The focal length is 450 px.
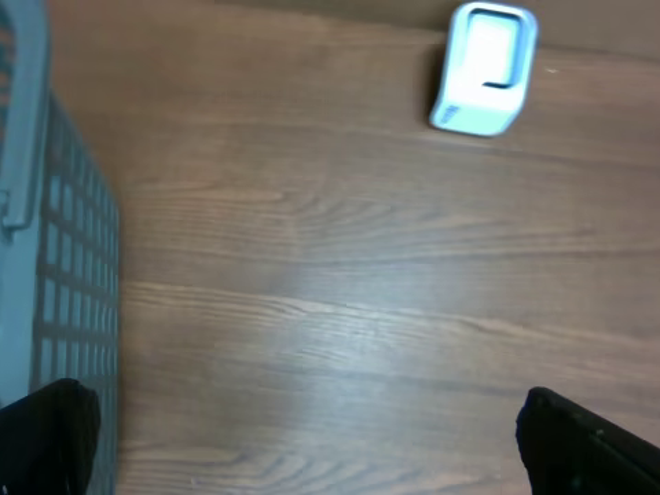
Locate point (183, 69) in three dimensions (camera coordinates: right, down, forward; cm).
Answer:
(-18.3, -22.2, 54.6)

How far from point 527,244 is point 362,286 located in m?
0.20

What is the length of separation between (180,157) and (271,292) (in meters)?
0.19

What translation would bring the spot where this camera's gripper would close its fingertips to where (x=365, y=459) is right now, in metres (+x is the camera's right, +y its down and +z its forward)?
(0.042, 0.185, 0.365)

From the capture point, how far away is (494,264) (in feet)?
1.73

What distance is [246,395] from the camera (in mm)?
461

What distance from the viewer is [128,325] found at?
0.46 m

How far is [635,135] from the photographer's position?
0.59 meters

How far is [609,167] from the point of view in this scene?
1.895ft

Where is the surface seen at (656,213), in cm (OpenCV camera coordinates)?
(40.2, -4.1, 56.9)

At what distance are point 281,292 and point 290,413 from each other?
5.02 inches

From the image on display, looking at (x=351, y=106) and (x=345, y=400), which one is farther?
(x=351, y=106)

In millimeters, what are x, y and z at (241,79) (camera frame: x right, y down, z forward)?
(-111, -210, 551)

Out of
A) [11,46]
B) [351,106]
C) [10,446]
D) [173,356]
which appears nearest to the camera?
[10,446]

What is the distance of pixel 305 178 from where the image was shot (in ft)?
1.73

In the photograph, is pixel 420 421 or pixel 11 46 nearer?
pixel 11 46

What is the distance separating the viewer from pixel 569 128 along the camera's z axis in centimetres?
58.5

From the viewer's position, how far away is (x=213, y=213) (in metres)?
0.51

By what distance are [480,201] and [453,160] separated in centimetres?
6.0

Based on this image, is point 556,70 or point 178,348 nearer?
point 178,348

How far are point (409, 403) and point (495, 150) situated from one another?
323 mm

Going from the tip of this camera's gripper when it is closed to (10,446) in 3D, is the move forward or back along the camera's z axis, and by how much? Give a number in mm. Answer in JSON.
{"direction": "back", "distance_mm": 26}

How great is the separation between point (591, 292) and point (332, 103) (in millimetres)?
380

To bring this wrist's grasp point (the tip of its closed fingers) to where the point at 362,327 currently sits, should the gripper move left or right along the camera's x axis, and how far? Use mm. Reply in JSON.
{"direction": "right", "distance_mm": 41}

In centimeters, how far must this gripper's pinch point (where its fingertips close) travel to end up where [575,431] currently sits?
5.1

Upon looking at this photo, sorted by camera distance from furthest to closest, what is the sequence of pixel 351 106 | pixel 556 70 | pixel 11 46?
pixel 556 70
pixel 351 106
pixel 11 46

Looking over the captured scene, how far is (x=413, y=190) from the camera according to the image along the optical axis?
1.770ft
